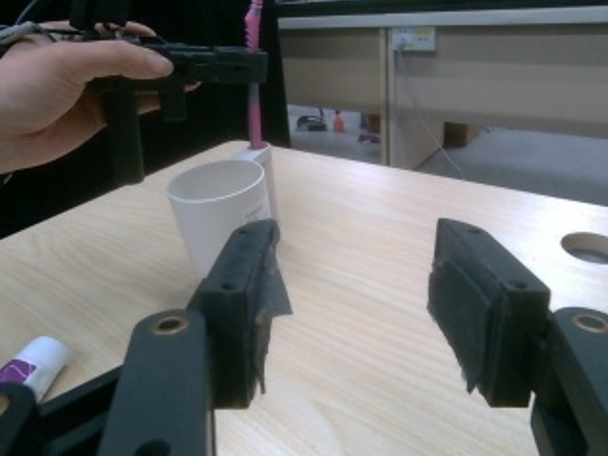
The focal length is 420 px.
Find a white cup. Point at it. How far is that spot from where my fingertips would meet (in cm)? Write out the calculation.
Where the fingertips would meet: pixel (351, 248), depth ≈ 11.2 cm
White cup: pixel (240, 201), depth ≈ 29.9 cm
Ahead = object depth − fingertip depth = 29.9 − 11.2 = 18.7 cm
Right of the fingertips ≈ -6.4 cm
Down from the fingertips ≈ -2.2 cm
Distance = √(ahead² + right² + down²) = √(18.7² + (-6.4)² + (-2.2)²) = 19.9 cm
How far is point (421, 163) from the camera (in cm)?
201.8
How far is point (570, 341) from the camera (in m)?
0.062
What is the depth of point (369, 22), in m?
1.542
